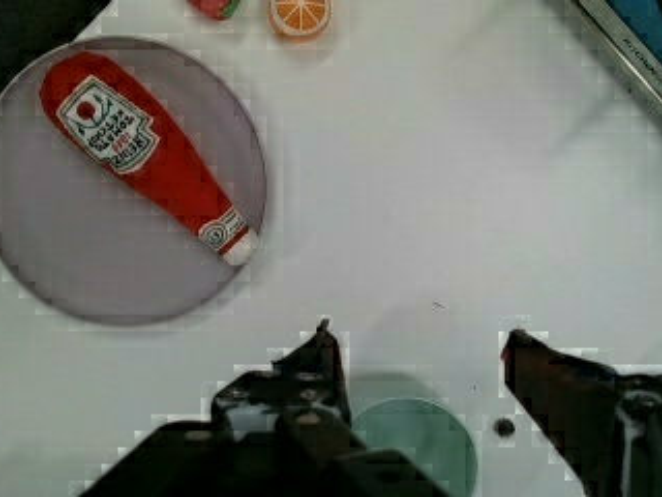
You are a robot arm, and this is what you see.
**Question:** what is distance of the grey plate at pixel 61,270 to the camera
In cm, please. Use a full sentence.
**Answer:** The distance from the camera to the grey plate at pixel 61,270 is 51.3 centimeters.

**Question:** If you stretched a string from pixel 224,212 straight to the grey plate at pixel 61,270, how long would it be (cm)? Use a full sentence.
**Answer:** The vector from pixel 224,212 to the grey plate at pixel 61,270 has a length of 14.6 centimeters.

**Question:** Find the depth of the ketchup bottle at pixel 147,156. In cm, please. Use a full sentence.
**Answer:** From the viewpoint of this photo, the ketchup bottle at pixel 147,156 is 47.6 centimeters away.

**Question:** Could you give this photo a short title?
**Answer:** Robot gripper above a tabletop

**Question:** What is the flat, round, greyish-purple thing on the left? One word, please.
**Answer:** Plate

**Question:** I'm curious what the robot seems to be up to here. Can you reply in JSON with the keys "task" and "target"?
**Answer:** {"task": "reaching around an object, perhaps to pick it up", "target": "round pale green object between the gripper's fingers"}

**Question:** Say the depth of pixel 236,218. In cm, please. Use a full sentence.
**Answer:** Measured from the camera, pixel 236,218 is 49.5 centimeters away.

